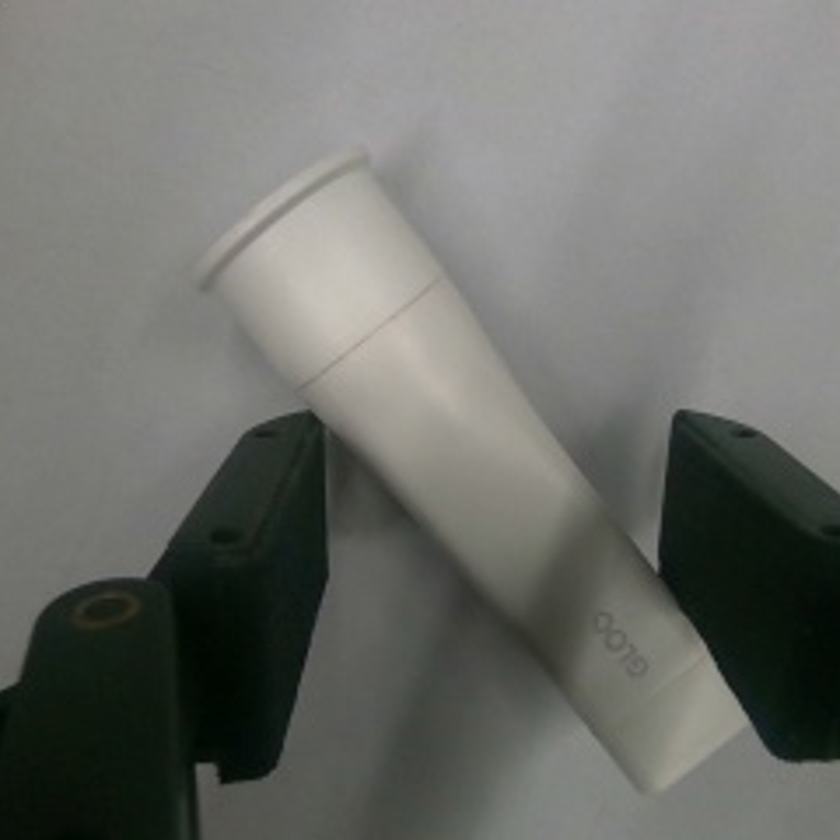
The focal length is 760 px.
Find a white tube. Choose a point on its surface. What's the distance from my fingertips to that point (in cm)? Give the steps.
Where the fingertips would meet: pixel (476, 464), depth ≈ 11.2 cm
White tube: pixel (330, 281), depth ≈ 8.9 cm
Forward = object depth − fingertip depth = 8.9 − 11.2 = -2.3 cm
Right of the fingertips ≈ -1.9 cm
Down from the fingertips ≈ -2.3 cm
Total distance = √(forward² + right² + down²) = √((-2.3)² + (-1.9)² + (-2.3)²) = 3.8 cm
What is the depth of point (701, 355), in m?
0.112
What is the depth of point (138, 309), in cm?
10.9
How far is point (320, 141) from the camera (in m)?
0.105
